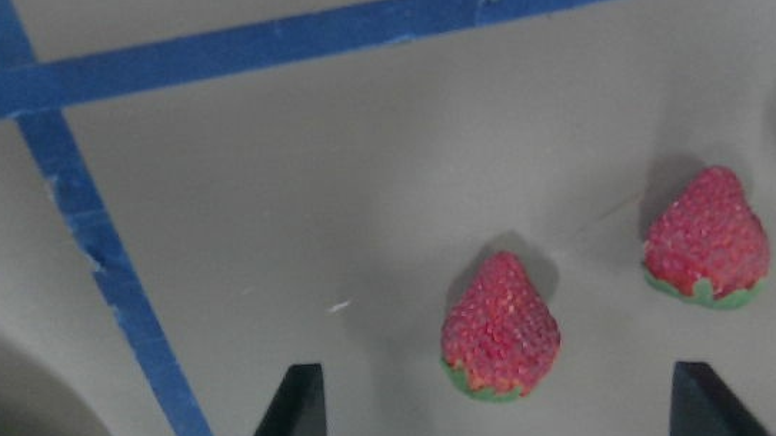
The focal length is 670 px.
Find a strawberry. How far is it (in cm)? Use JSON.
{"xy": [706, 246], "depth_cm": 16.3}
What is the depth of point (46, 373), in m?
0.173
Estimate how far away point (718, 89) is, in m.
0.167
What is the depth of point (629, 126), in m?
0.168
